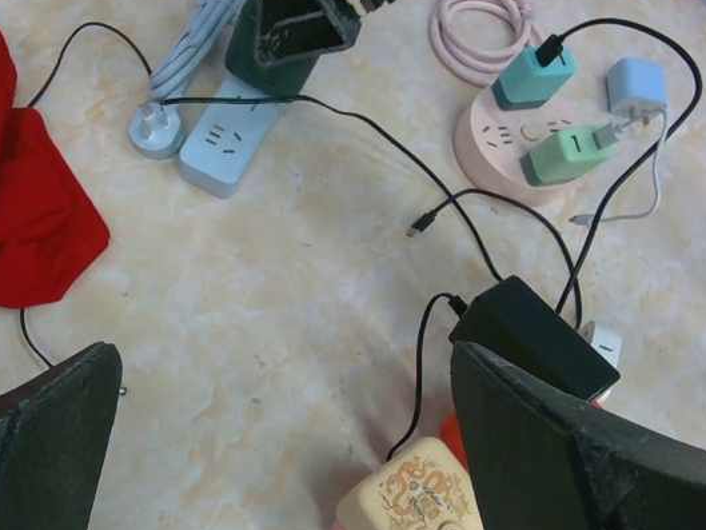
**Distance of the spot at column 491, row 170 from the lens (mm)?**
451

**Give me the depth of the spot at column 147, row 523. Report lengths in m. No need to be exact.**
0.32

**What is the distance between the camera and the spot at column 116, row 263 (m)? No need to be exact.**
0.37

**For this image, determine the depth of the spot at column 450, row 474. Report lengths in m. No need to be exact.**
0.29

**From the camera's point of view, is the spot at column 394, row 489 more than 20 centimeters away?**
yep

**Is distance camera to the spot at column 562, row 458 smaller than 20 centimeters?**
yep

